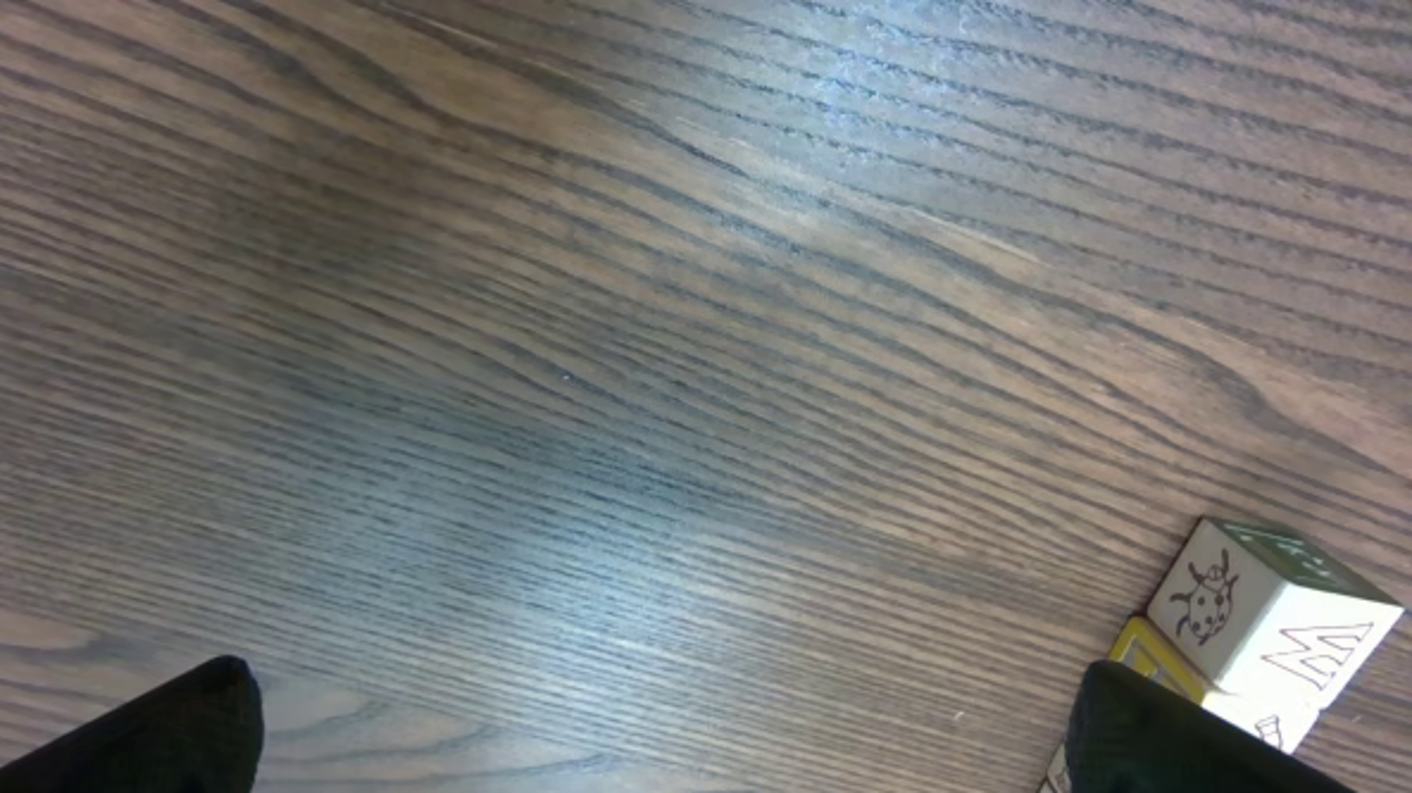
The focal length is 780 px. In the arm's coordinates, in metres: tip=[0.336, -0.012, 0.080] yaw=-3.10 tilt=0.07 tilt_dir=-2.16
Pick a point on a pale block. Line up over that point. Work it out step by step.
Pale block: pixel (1265, 610)
Spot straight below the gripper: (632, 426)
Gap right in the picture ~ 0.138 m
Gap up in the picture ~ -0.033 m
Picture right, in the arm's axes = (cos(yaw), sin(yaw)) = (cos(-3.10), sin(-3.10)) = (-0.999, -0.042)
Picture up, in the arm's axes = (-sin(yaw), cos(yaw)) = (0.042, -0.999)
Move = gap right * picture right + gap up * picture up = 0.138 * (-0.999, -0.042) + (-0.033) * (0.042, -0.999) = (-0.139, 0.027) m
Goal = tip + move = (0.336, -0.012) + (-0.139, 0.027) = (0.197, 0.015) m
Distance to move = sqrt((-0.139)**2 + 0.027**2) = 0.142 m
Lined up before the move (within 0.02 m)? 0.142 >= 0.02, so no
